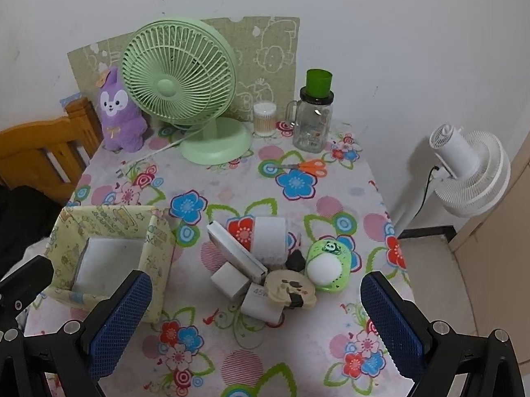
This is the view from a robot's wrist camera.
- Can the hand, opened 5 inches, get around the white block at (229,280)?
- yes
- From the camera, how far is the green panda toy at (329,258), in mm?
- about 369 millimetres
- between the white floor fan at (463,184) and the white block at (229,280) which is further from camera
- the white floor fan
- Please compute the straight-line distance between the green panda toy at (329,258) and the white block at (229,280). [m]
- about 0.155 metres
